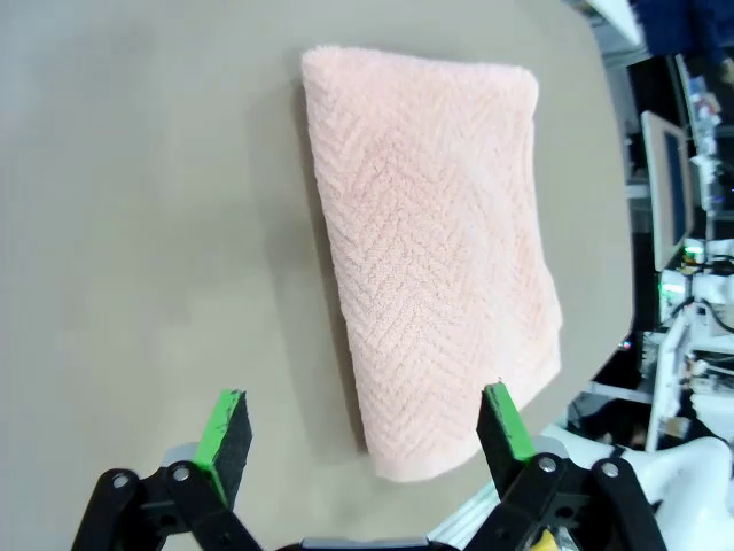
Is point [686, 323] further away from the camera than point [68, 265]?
Yes.

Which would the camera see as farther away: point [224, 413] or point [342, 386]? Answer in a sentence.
Of point [224, 413] and point [342, 386], the more remote from the camera is point [342, 386].

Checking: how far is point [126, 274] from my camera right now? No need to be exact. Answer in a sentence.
The z-distance from the camera to point [126, 274] is 19cm.

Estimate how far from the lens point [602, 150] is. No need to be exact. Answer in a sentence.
Along the camera's viewing axis, point [602, 150] is 57cm out.

